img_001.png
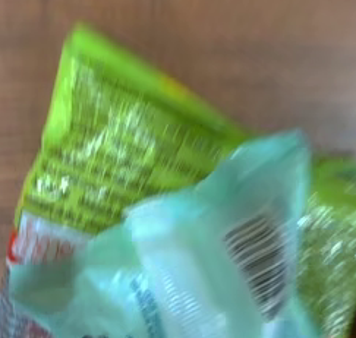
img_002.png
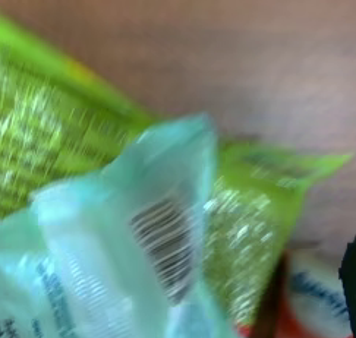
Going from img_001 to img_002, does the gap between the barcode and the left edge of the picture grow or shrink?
Shrink.

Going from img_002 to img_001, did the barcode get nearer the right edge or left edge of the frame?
Right edge.

